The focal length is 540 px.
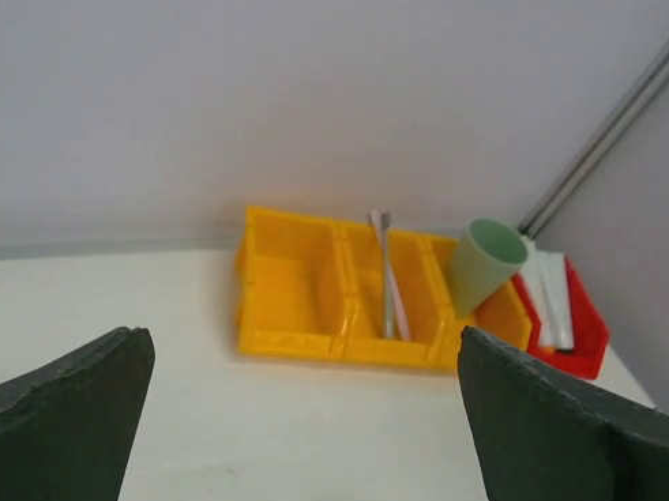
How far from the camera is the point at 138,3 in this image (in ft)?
1.537

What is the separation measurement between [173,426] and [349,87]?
41.6 cm

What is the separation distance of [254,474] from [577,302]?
0.510 metres

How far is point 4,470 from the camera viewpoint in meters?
0.076

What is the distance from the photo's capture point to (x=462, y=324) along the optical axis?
2.449 ft

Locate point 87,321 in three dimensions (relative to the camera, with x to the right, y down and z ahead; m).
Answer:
(-0.268, 0.078, 0.560)

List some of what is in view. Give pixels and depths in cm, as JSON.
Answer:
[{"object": "small red bin", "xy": [586, 339], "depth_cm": 73.6}]

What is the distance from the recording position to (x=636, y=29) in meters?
0.729

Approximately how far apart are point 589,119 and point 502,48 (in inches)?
9.97

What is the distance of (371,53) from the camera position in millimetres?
601

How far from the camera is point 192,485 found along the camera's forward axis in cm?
48.1

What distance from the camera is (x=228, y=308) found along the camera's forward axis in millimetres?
636

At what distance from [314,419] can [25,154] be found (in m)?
0.410

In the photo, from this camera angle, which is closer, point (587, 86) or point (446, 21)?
point (446, 21)

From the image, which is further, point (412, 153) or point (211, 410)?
point (412, 153)

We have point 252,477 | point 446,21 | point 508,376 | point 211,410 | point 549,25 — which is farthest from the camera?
point 549,25

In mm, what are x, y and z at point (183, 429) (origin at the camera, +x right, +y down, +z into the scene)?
(-151, 179, 515)

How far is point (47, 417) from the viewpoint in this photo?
0.291 feet
